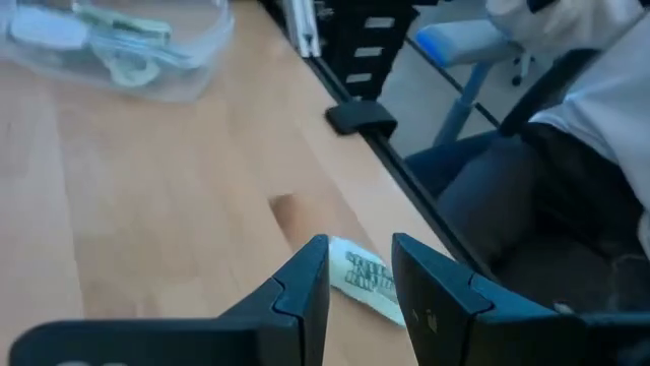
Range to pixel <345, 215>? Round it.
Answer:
Roughly 21 cm.
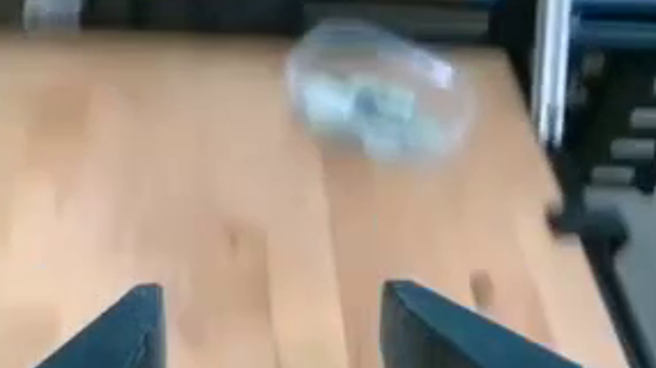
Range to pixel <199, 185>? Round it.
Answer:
Roughly 60 cm.
